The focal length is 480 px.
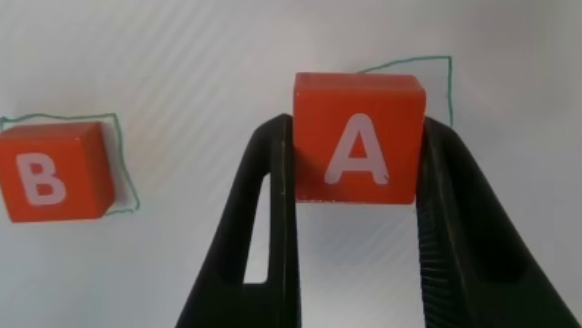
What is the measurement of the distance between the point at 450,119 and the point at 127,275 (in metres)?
0.131

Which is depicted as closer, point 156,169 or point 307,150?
point 307,150

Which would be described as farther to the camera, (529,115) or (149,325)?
(149,325)

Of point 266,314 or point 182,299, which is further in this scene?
point 182,299

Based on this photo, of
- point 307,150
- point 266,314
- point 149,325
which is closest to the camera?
point 266,314

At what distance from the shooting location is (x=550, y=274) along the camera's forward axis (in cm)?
17.9

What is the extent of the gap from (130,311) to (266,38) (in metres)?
0.118

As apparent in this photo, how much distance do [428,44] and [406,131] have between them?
0.175 feet

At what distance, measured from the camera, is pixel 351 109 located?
0.107 meters

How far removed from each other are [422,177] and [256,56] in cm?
7.1

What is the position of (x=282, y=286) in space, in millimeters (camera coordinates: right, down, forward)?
(-1, 20, 80)

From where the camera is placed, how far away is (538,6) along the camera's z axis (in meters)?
0.144

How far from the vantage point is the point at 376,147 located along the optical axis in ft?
0.363

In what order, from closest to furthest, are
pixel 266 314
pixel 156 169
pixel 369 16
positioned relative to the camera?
pixel 266 314
pixel 369 16
pixel 156 169

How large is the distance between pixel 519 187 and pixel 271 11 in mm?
106

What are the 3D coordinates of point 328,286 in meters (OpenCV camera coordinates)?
(0.015, 0.047, 0.183)

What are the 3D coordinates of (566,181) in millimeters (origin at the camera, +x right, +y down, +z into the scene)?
(99, 6, 165)

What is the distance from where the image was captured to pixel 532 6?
0.144 m

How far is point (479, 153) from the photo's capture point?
162 millimetres

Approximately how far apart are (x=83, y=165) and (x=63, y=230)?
0.126ft

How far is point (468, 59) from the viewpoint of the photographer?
150mm

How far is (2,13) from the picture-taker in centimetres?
14.9

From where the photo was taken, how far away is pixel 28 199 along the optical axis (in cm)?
15.5
